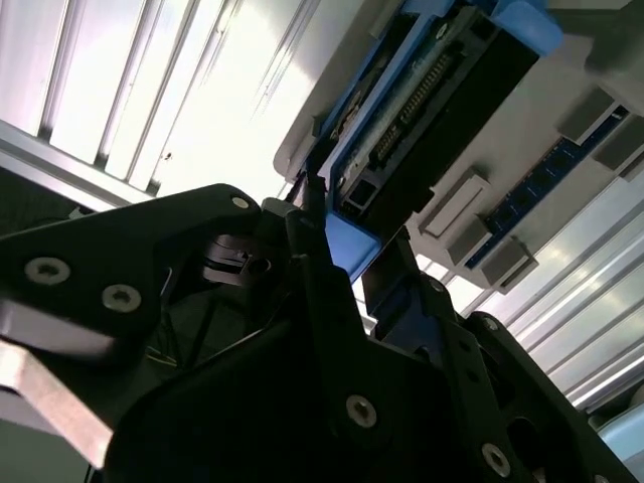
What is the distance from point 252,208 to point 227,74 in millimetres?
177

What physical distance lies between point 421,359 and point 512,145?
0.726 feet

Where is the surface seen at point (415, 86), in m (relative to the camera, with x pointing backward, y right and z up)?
(-0.120, 0.029, 0.046)

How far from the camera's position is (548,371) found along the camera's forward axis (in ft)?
1.285

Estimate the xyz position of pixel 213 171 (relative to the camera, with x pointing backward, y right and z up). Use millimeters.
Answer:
(-291, -78, 49)

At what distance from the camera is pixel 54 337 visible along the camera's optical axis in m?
0.062

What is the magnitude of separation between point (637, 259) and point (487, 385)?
32.3 cm

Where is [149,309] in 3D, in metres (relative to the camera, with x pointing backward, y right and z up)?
(-0.068, -0.029, -0.012)

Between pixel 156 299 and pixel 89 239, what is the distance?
0.063ft

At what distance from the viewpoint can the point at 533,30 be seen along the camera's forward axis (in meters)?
0.101

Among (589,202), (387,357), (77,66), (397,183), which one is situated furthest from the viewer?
(589,202)

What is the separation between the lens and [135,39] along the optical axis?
0.806ft

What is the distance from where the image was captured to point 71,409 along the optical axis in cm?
6.2

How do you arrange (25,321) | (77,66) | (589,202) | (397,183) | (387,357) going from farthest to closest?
(589,202)
(77,66)
(397,183)
(387,357)
(25,321)

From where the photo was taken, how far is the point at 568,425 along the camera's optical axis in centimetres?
9.1

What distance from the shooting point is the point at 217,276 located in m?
0.114

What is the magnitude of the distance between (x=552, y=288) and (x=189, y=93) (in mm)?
327

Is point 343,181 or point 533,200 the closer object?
point 343,181

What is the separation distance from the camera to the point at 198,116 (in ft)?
0.886

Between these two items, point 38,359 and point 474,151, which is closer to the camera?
point 38,359

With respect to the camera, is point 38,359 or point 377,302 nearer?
point 38,359

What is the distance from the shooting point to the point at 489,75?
0.108m

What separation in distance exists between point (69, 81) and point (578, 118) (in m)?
0.329
